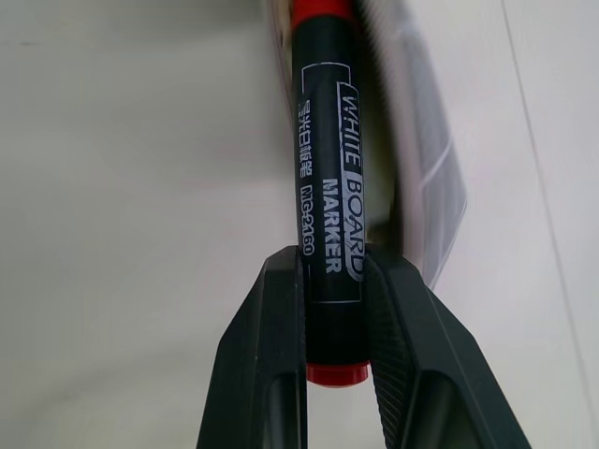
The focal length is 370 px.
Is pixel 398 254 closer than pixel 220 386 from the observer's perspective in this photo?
No

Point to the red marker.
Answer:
(325, 201)

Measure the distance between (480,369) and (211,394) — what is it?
0.144 feet

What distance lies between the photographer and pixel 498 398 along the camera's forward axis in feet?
0.19

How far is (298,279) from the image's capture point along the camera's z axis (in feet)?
0.25

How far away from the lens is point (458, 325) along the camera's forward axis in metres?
0.07

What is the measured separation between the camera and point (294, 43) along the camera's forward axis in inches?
3.82

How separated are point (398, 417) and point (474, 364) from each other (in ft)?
0.05

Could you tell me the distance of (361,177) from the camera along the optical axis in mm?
92

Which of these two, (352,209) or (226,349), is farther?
(352,209)

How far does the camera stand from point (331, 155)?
0.09m

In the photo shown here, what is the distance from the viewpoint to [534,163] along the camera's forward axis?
0.888 ft

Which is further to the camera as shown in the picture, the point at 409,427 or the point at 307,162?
the point at 307,162

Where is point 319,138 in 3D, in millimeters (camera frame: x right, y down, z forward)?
(6, -21, 90)

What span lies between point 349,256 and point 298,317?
0.03 meters

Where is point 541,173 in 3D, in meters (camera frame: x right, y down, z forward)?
(0.185, -0.038, 0.274)

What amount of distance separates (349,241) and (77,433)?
109 mm

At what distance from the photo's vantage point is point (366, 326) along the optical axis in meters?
0.08
